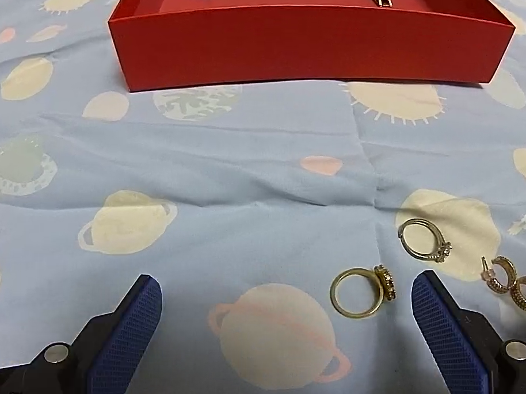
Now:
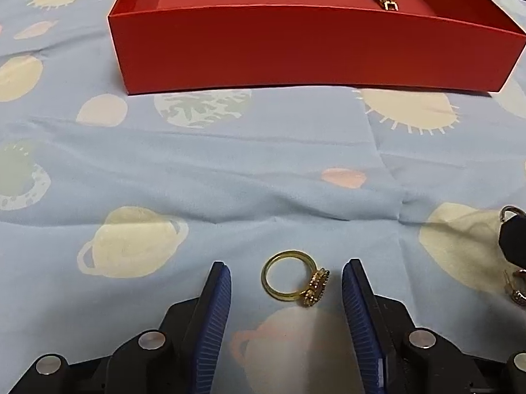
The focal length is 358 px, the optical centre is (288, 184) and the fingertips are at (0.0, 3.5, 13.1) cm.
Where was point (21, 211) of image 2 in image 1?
[30, 196]
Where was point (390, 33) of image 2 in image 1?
[382, 29]
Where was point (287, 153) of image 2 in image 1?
[271, 143]
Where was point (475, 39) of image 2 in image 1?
[465, 32]
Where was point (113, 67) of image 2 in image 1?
[116, 67]
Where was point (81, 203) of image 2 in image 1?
[84, 188]
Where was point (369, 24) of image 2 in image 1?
[362, 20]
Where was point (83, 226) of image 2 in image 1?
[84, 209]
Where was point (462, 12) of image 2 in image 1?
[455, 6]
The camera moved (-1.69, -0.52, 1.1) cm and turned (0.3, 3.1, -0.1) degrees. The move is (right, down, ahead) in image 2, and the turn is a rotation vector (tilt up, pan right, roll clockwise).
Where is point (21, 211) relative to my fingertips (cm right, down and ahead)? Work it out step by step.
Same point in image 1: (30, 196)
Lens distortion: large, but it mostly cancels out here
With the camera's turn undone = (30, 196) rotated by (-0.3, -3.1, 0.1) degrees = (-1, 198)
Disparity in x = -1 - 21 = -22 px
Pixels from centre = -1 - 288 = -289 px
Depth = (focal length * move right - pixels from centre * move ahead) / disparity = (358 * (-1.69) - (-289) * 1.1) / (-22) = (-605.02 - (-317.9)) / (-22) = -287.12 / (-22) = 13.1 cm
Right of the camera ≈ -12.4 cm
Down from the camera ≈ 1.2 cm
From the fingertips = (right, down, depth) - fingertips = (-12.4, 1.2, 13.1) - (0.0, 3.5, 13.1) = (-12.4, -2.3, 0.0) cm
Between the fingers? no
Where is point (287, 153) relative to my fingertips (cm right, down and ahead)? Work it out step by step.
Same point in image 1: (271, 143)
Lens distortion: small
With the camera's turn undone = (271, 143) rotated by (-0.3, -3.1, 0.1) degrees = (252, 145)
Disparity in x = 252 - 287 = -35 px
Pixels from centre = 252 - 288 = -36 px
Depth = (focal length * move right - pixels from centre * move ahead) / disparity = (358 * (-1.69) - (-36) * 1.1) / (-35) = (-605.02 - (-39.6)) / (-35) = -565.42 / (-35) = 16.2 cm
Right of the camera = (x - centre x) * depth / focal length = (287 - 288) * 16.2 / 358 = 0.0 cm
Down from the camera = (y - centre y) * depth / focal length = (153 - 184) * 16.2 / 358 = -1.4 cm
From the fingertips = (right, down, depth) - fingertips = (0.0, -1.4, 16.2) - (0.0, 3.5, 13.1) = (0.0, -4.9, 3.1) cm
Between the fingers? no
